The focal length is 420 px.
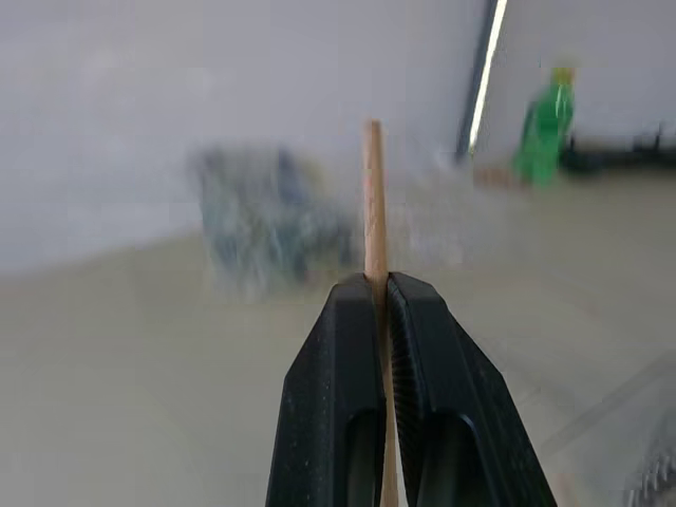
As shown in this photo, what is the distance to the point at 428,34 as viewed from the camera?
0.802 metres

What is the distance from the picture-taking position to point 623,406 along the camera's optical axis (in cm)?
28.0

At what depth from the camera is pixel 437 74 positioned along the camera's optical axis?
85.8 centimetres

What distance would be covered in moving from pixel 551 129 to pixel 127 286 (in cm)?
64.4

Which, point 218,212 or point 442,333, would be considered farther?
point 218,212

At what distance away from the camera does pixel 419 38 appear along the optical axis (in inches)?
31.43

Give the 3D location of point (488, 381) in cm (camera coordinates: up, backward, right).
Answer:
(-1.9, -6.5, 2.4)

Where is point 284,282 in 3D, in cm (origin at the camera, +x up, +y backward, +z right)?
(-2.2, -36.8, -4.6)

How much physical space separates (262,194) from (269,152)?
0.186ft

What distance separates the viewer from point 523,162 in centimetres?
61.9

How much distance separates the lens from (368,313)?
0.243 ft

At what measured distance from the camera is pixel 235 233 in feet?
1.233

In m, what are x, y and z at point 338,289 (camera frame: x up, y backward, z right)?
(-0.007, -0.084, 0.000)

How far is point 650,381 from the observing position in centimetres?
29.6

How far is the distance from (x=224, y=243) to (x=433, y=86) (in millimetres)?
671

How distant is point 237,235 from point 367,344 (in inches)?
12.82

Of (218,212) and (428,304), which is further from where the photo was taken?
(218,212)

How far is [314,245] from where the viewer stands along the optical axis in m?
0.402

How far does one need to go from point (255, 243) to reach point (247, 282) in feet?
0.128

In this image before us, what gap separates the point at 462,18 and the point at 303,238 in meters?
0.686
